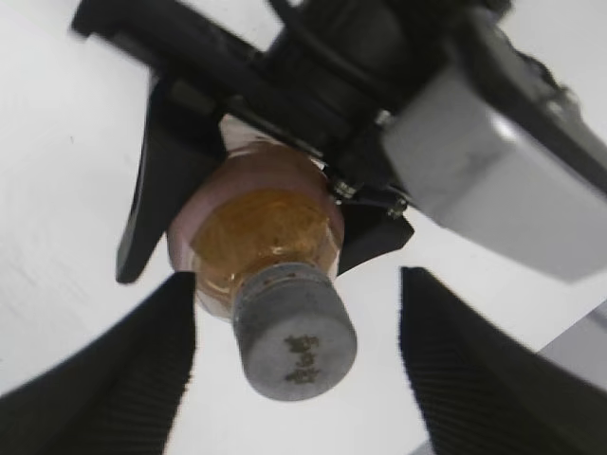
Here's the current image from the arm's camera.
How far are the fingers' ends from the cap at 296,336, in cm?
1.5

